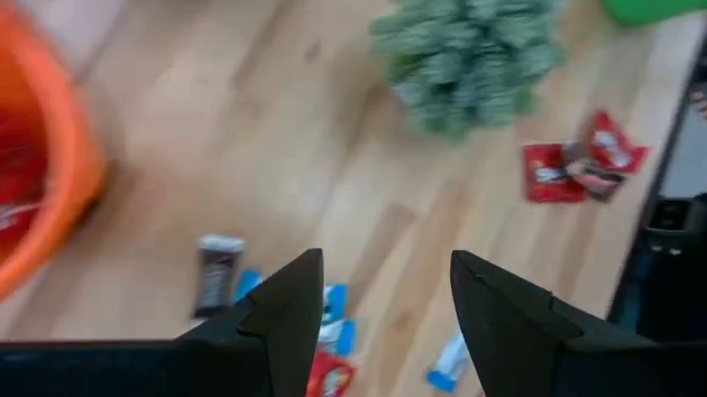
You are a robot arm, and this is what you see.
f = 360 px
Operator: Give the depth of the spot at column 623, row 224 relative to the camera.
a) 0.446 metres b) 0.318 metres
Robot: a
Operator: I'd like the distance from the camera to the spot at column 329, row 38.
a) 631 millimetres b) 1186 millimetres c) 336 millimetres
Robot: c
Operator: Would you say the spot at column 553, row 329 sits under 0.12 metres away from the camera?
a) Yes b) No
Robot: a
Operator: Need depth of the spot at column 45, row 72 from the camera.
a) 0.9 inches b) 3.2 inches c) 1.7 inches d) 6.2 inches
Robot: d
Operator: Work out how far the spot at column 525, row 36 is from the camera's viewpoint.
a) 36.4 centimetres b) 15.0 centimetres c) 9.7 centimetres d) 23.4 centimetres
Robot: d
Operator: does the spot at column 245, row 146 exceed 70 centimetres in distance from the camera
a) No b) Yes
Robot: a
